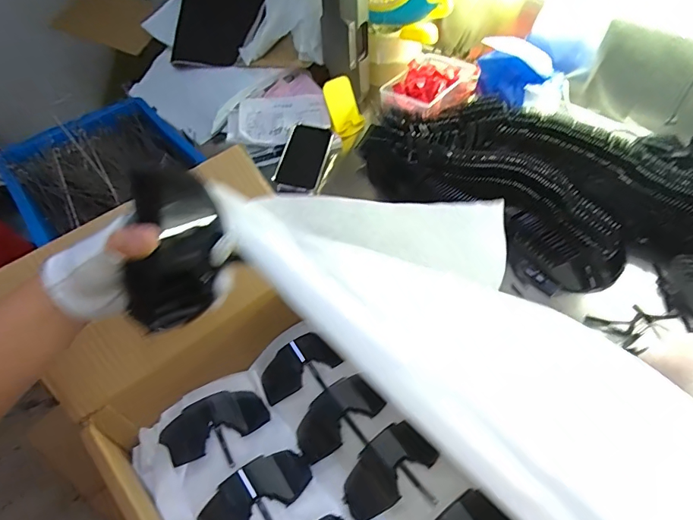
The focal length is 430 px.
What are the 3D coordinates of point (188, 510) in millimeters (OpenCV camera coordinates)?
(-169, 268, 463)

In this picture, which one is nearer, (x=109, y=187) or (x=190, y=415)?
(x=190, y=415)

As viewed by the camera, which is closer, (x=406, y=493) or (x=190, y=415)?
(x=406, y=493)

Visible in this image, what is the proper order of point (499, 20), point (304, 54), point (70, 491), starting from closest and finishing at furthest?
point (304, 54), point (499, 20), point (70, 491)

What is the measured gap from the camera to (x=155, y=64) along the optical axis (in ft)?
3.142

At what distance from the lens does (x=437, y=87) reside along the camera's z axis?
0.816 metres

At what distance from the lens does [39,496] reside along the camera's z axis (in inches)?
48.84

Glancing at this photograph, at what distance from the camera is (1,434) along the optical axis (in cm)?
127.8

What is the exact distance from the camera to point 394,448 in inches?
18.76

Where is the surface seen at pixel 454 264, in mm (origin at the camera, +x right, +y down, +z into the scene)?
(121, 5, 487)

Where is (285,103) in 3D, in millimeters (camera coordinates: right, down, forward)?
(-118, -302, 839)

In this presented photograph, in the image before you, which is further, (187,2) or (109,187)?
(187,2)

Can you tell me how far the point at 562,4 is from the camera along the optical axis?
3.340ft

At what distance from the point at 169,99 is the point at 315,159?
387mm

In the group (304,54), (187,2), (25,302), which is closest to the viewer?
(25,302)

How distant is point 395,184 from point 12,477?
1392 mm

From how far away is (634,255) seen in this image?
60.1cm

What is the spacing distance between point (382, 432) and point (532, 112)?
21.99 inches

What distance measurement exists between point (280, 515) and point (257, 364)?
0.599 feet

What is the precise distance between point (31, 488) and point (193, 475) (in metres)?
1.142

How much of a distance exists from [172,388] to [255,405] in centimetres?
10.3

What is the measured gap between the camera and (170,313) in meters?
0.352

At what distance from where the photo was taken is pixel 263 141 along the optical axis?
766mm
